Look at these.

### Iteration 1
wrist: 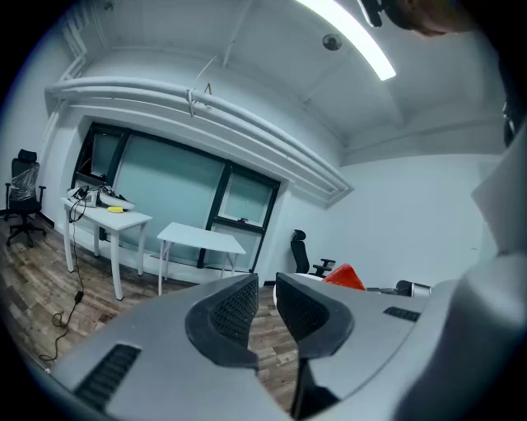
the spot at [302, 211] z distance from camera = 6.7 ft
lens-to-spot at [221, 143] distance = 4.8 ft
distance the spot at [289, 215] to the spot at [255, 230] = 2.0 ft
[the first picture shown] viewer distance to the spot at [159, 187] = 4.7 ft
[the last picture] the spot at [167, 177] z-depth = 4.8 ft

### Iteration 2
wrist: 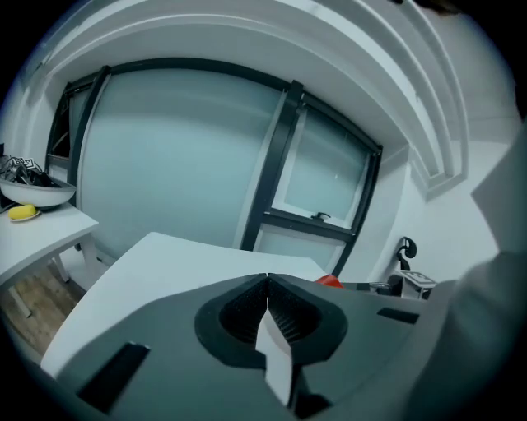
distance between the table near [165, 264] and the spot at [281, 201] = 2.3 ft
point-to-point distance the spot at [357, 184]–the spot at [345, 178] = 0.5 ft
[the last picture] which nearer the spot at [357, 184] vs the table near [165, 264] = the table near [165, 264]
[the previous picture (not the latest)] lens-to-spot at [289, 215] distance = 6.4 ft
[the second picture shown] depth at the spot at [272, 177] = 2.2 ft
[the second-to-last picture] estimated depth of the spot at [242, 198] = 6.3 ft
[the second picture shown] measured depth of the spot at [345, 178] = 2.8 ft
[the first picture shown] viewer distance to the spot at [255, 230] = 6.6 ft
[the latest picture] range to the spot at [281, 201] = 2.7 ft
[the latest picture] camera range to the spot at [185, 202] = 2.2 ft
